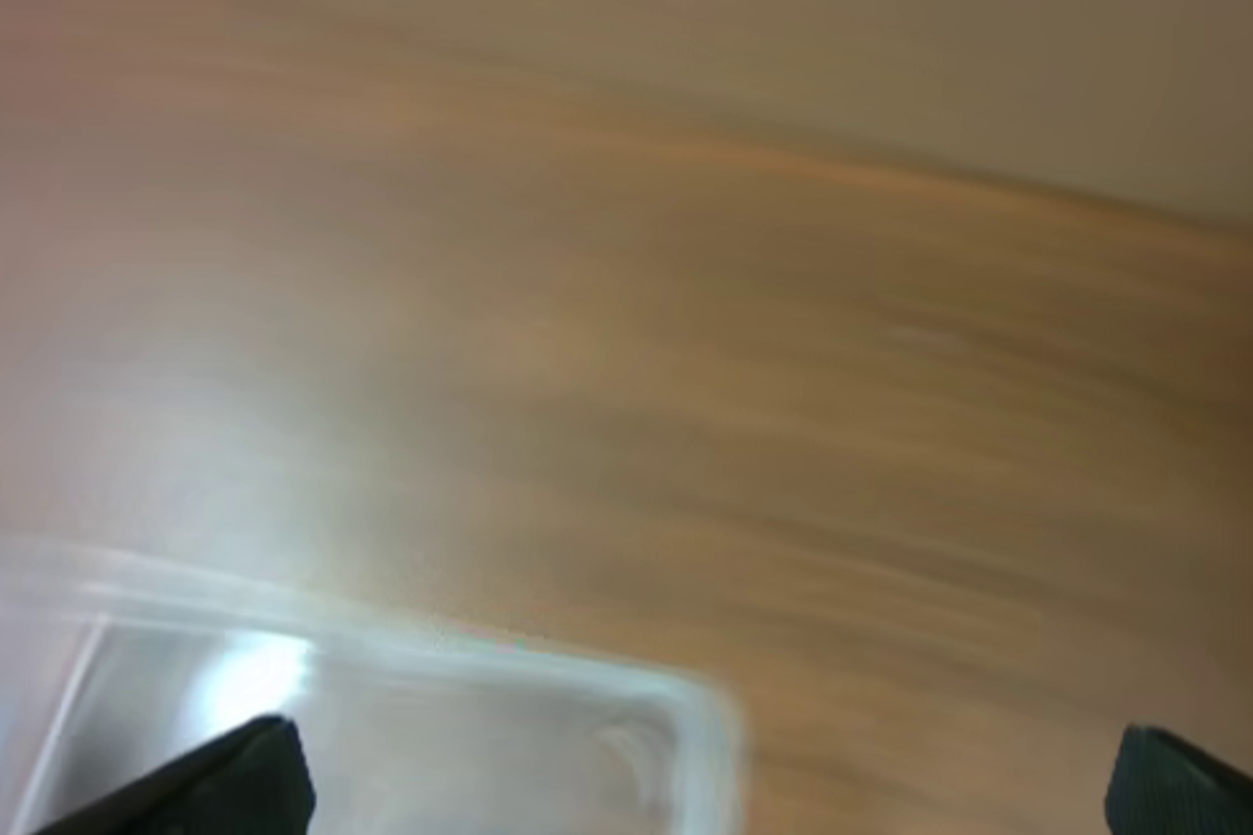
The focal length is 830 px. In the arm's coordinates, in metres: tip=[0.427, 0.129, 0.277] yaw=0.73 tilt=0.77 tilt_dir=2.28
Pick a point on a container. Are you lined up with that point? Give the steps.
Container: pixel (524, 767)
Spot straight below the gripper: (692, 756)
Error right in the picture ≈ -0.075 m
Error up in the picture ≈ -0.006 m
Picture right, in the arm's axes = (cos(yaw), sin(yaw)) = (cos(0.73), sin(0.73)) = (0.745, 0.667)
Picture up, in the arm's axes = (-sin(yaw), cos(yaw)) = (-0.667, 0.745)
Move = error right × picture right + error up × picture up = -0.075 × (0.745, 0.667) + (-0.006) × (-0.667, 0.745) = (-0.052, -0.054) m
Goal = tip + move = (0.427, 0.129) + (-0.052, -0.054) = (0.375, 0.075) m
Length of the move = √((-0.052)² + (-0.054)²) = 0.075 m
Lined up (within 0.02 m)? 0.075 ≥ 0.02, so no
